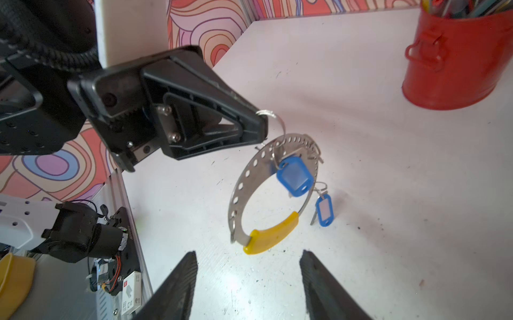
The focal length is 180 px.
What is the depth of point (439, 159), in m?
0.220
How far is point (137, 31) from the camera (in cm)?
11.6
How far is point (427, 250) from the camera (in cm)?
18.9
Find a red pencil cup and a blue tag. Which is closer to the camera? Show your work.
Red pencil cup: pixel (458, 55), depth ≈ 18.9 cm
Blue tag: pixel (294, 177), depth ≈ 12.8 cm
Depths: 12.8 < 18.9
Closer to the camera: blue tag
